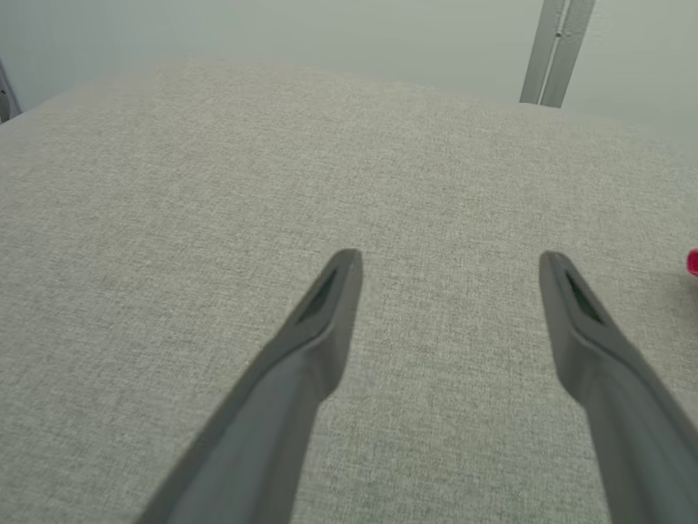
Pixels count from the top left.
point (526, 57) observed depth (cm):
67.1
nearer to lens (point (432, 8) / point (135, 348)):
point (135, 348)
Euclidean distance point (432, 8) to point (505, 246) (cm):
58.3
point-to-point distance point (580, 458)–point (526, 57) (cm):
68.7
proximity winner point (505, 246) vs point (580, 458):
point (580, 458)
